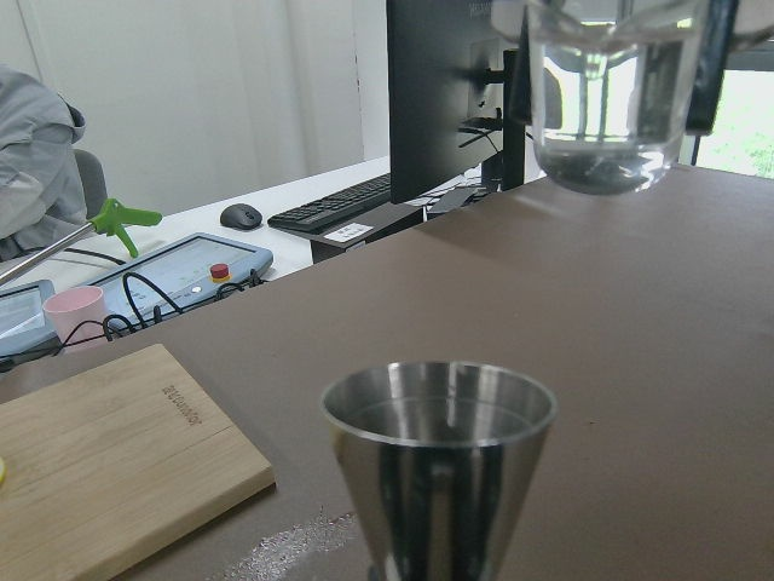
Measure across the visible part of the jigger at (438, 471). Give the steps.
Actual size ≈ 5.3 cm
Endpoints: (342, 471), (532, 471)
Apparent size = 532 − 342 = 190 px
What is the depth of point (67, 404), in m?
0.499
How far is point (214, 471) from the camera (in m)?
0.418
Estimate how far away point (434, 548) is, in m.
0.145
